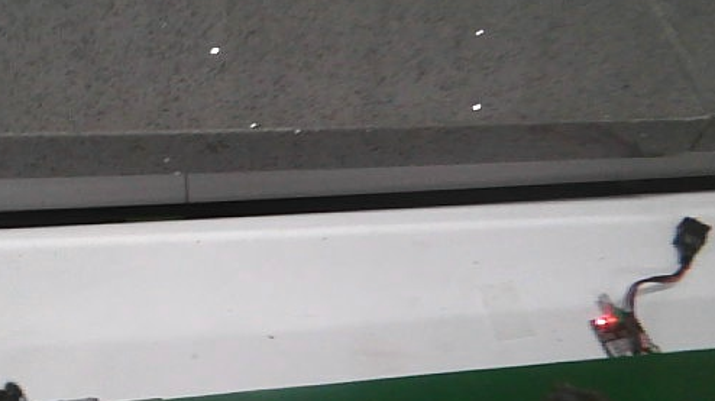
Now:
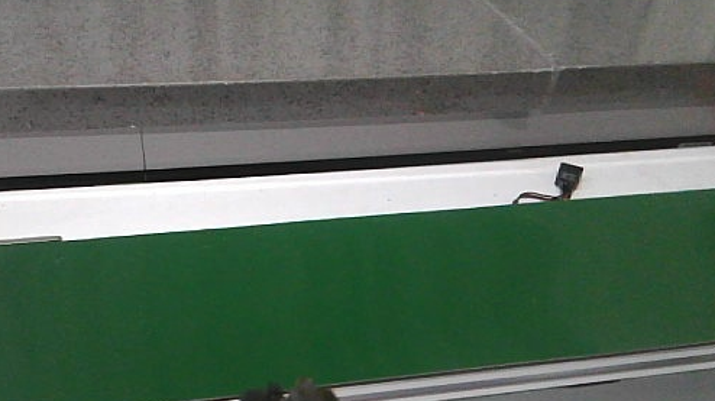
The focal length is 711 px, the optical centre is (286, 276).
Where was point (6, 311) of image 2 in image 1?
out of view
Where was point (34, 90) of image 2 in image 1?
[55, 138]
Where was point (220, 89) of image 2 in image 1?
[289, 136]
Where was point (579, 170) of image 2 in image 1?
[706, 229]
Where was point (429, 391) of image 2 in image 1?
out of view
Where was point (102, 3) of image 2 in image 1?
out of view
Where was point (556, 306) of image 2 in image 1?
out of view
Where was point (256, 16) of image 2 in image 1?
out of view
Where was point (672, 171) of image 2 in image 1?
out of view
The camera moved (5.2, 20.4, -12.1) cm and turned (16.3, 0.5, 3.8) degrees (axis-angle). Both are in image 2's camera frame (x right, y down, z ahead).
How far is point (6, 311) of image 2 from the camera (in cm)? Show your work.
Same point in image 1: out of view, so can't triangulate
Depth by eye ~ 41.5 cm
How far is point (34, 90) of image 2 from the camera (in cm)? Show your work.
Same point in image 1: (55, 138)
Lens distortion: small
Without the rotation = (55, 138) rotated by (-16.3, -0.5, -3.8) degrees = (49, 358)
Shift in y = 358 - 90 = 268 px
Pixels from centre = 358 - 276 = 82 px
Depth = (focal length * move down - pixels from centre * move ahead) / shift = (711 * 20.4 - 82 * (-12.1)) / 268 = (14504.4 - (-992.2)) / 268 = 15496.6 / 268 = 57.8 cm
